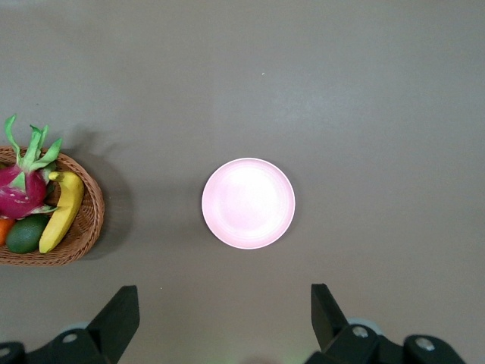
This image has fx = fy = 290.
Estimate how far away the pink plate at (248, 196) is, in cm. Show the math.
Real span ~ 19.6 cm
Edges: (216, 236), (281, 171)
Span in the image = sqrt((281 - 216)**2 + (236 - 171)**2) = 92 px
Depth = focal length * real span / span in the image = 290 * 19.6 / 92 = 61.8 cm
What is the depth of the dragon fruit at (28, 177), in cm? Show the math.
Real span ~ 17.7 cm
Edges: (24, 216), (34, 125)
Span in the image = sqrt((34 - 24)**2 + (216 - 125)**2) = 92 px
Depth = focal length * real span / span in the image = 290 * 17.7 / 92 = 55.8 cm
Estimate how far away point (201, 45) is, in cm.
59.6
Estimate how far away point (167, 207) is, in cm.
64.7
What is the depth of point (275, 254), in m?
0.657
